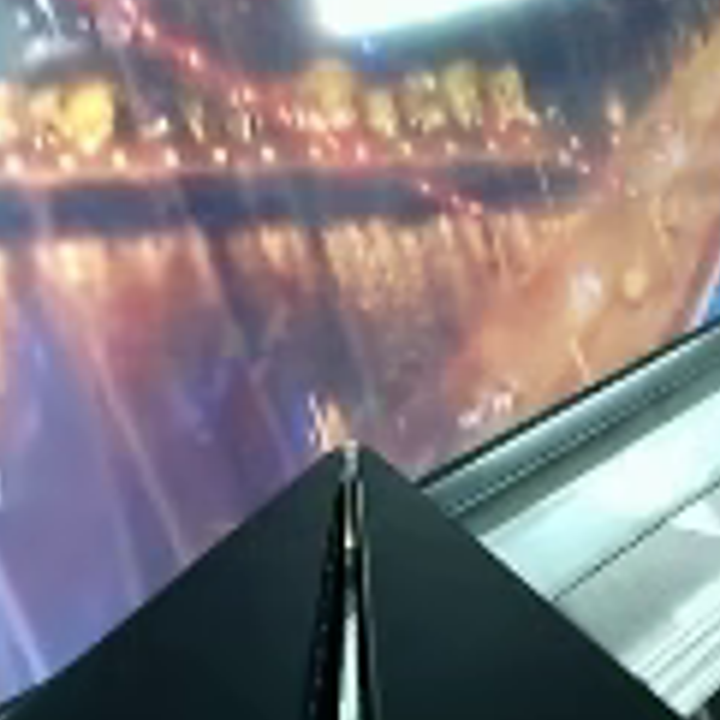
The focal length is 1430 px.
| estimated 3D distance, pixel (580, 193) to pixel (479, 32) | 4 inches |
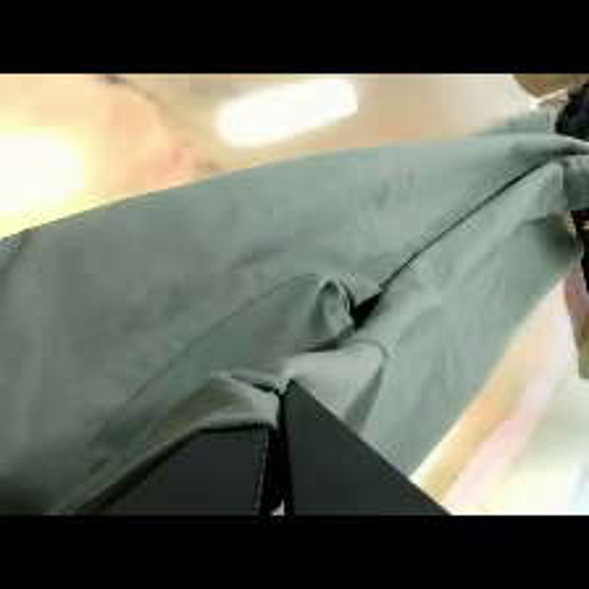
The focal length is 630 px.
| estimated 3D distance, pixel (314, 109) to pixel (529, 458) | 15 inches |
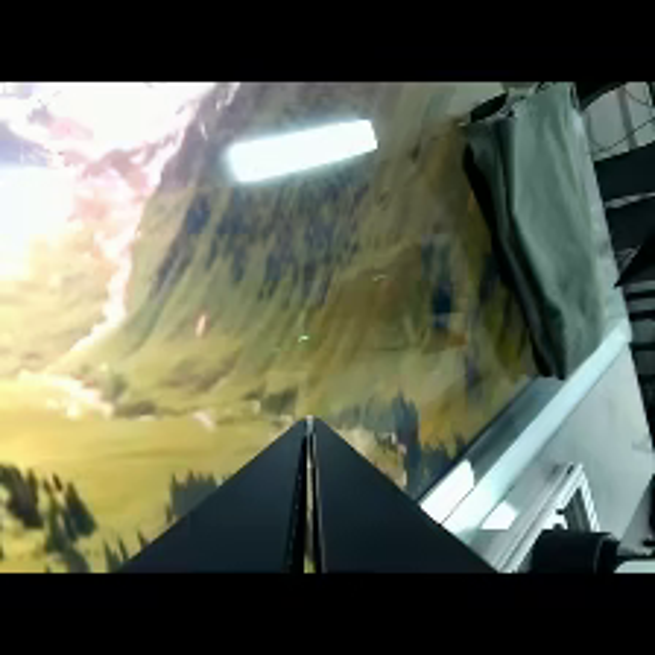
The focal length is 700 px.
| estimated 3D distance, pixel (472, 305) to pixel (162, 247) | 17 inches |
